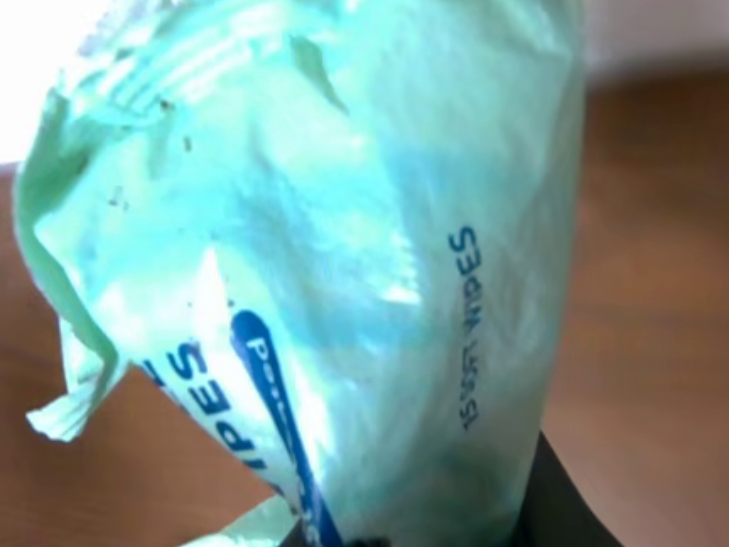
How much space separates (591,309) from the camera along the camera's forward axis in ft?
0.82

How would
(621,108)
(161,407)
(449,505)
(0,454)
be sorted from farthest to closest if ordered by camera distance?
(0,454) > (161,407) > (621,108) > (449,505)

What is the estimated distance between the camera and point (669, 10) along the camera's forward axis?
0.759 ft

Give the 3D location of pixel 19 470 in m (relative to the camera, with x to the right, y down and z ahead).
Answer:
(-0.220, 0.126, 0.379)

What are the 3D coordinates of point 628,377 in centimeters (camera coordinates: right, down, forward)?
(12.0, 4.7, 23.9)

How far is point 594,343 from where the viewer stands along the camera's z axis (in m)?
0.25

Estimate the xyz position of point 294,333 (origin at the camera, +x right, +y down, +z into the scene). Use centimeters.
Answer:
(-0.7, 0.6, 5.7)

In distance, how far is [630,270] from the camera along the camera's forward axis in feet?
0.81

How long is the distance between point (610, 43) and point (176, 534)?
0.35m

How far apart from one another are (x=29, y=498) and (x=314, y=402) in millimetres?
397

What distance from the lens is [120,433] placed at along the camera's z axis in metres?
0.35

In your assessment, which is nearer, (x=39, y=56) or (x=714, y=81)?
(x=714, y=81)

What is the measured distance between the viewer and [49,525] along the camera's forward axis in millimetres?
360

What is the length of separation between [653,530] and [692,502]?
2.1cm

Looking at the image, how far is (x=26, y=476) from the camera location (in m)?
0.38

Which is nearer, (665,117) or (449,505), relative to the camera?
(449,505)

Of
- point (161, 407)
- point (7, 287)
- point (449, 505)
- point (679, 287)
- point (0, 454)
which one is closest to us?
point (449, 505)

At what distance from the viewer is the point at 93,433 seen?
36.0 centimetres

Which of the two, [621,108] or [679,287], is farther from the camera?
[621,108]

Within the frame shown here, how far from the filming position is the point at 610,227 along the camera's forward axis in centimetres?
25.3

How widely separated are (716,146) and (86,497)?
0.40 meters

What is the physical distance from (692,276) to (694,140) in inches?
2.58

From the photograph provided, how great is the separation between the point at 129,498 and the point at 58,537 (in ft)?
0.19
